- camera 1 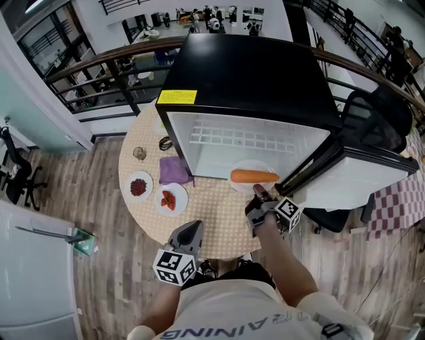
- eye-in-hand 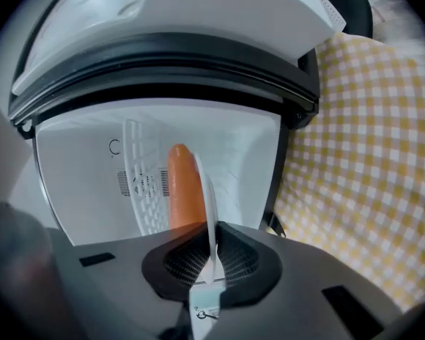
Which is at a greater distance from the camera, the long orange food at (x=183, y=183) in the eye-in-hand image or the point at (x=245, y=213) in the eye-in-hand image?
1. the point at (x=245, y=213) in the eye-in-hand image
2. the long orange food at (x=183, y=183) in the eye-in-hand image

1

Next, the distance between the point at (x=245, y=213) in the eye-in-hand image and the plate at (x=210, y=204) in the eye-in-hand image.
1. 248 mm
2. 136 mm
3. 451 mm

2

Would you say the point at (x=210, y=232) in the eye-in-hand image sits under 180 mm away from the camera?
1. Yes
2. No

1

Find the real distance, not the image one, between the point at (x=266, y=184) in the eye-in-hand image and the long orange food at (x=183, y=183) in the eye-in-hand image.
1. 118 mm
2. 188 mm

1

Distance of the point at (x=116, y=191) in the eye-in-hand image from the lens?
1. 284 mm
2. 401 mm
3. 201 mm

1

